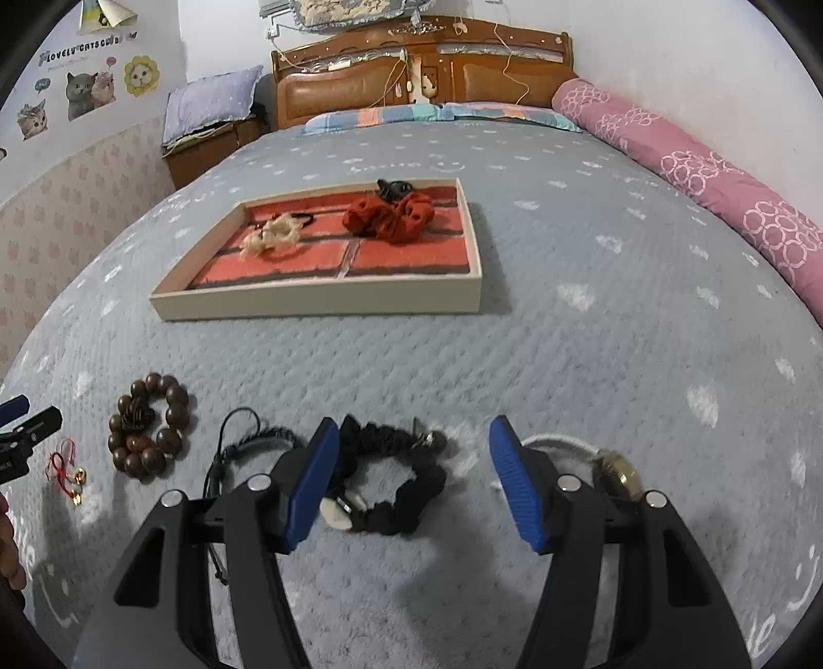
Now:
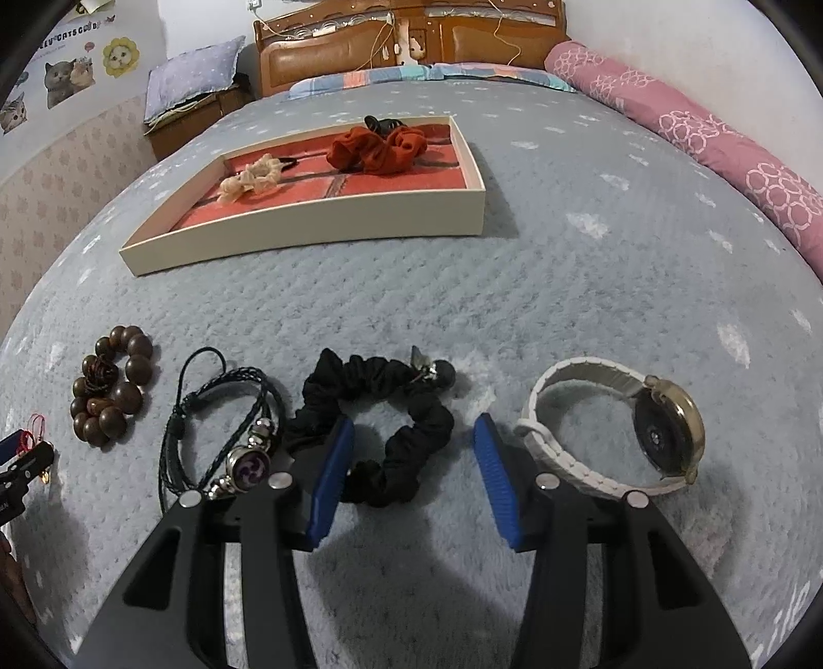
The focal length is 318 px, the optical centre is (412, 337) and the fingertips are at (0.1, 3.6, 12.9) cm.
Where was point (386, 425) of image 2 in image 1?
[392, 478]
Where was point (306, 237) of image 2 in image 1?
[325, 310]
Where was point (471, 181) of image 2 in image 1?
[472, 258]
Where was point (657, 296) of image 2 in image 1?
[632, 365]
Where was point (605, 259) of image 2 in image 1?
[588, 332]
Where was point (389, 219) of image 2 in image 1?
[398, 299]
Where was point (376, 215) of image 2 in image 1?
[387, 295]
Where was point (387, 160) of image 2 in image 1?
[397, 230]
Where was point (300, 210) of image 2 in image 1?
[320, 288]
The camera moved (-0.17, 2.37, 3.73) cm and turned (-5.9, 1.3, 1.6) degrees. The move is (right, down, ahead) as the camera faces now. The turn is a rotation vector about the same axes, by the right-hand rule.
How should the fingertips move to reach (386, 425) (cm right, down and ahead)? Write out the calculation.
In image 1: (392, 478)
Lens distortion: too large to triangulate
Depth by eye ≈ 12.7 cm
Right of the camera = (x - centre x) * depth / focal length = (386 - 412) * 12.7 / 318 = -1.0 cm
Down from the camera = (y - centre y) * depth / focal length = (425 - 337) * 12.7 / 318 = 3.5 cm
Offset = (right, down, depth) - fingertips = (-1.0, 3.5, 12.7) - (0.1, 3.6, 12.9) = (-1.1, -0.1, -0.2) cm
If I closed now, would that point be between the fingertips? yes
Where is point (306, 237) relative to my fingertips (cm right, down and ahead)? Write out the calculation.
In image 1: (325, 310)
Lens distortion: too large to triangulate
Depth by eye ≈ 20.4 cm
Right of the camera ≈ -7.3 cm
Down from the camera ≈ -7.0 cm
Offset = (right, down, depth) - fingertips = (-7.3, -7.0, 20.4) - (0.1, 3.6, 12.9) = (-7.4, -10.6, 7.5) cm
If I closed now, would that point be between the fingertips? no
